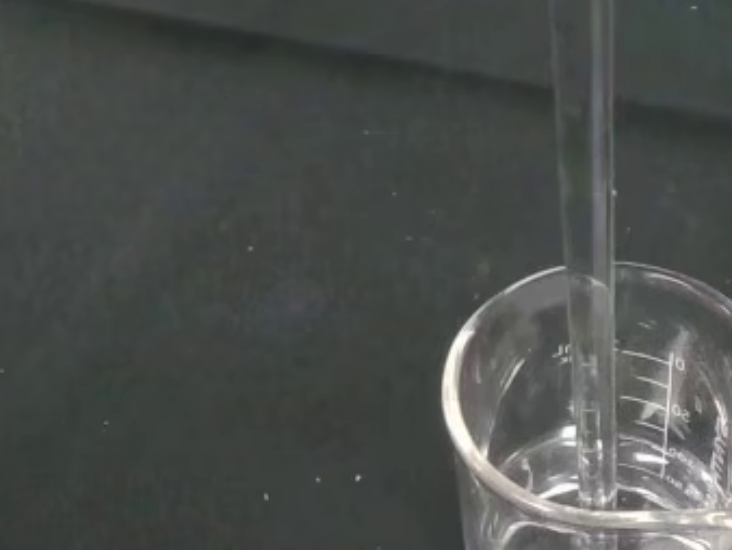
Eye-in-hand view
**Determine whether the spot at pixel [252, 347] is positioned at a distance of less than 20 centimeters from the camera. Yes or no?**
no

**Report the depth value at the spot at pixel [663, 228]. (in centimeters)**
The spot at pixel [663, 228] sits about 43.0 centimeters away.

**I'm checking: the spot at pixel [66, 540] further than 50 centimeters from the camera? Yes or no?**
no

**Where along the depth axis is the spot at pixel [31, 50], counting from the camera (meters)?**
Its depth is about 0.532 meters.

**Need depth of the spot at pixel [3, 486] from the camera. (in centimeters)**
38.9 centimeters, roughly.

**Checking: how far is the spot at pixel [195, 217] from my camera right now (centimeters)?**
Estimated at 45.8 centimeters.

